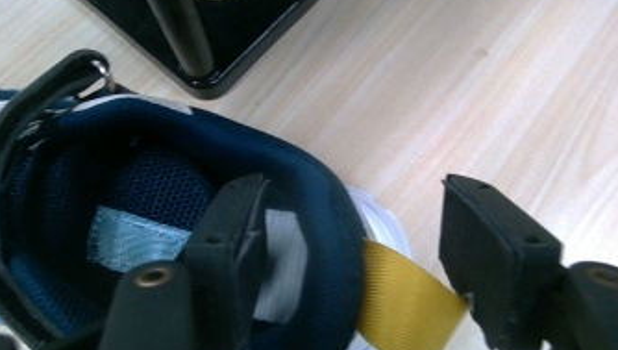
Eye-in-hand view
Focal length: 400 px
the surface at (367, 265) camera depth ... 0.094 meters.
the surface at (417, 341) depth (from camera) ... 0.088 meters.
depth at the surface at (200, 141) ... 0.116 meters.
